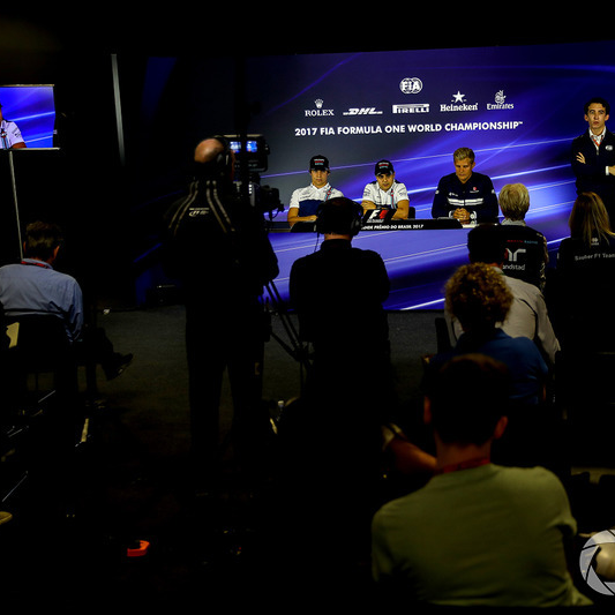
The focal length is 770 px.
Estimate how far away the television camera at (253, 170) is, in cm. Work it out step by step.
Endpoints: (247, 134), (270, 217)
Physical span ≈ 42.8 cm
Span in the image = √((270 − 247)² + (217 − 134)²) = 86 px
Distance from the camera = focal length × physical span / span in the image = 770 × 42.8 / 86 = 383.2 cm
